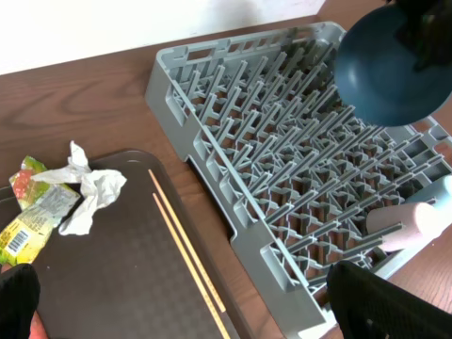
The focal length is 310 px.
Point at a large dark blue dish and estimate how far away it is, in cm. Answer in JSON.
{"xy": [395, 94], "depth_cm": 46.1}
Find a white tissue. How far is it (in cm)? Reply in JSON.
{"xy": [103, 182], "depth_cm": 40.2}
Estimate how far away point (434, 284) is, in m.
0.537
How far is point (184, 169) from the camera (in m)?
0.526
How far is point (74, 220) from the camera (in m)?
0.405
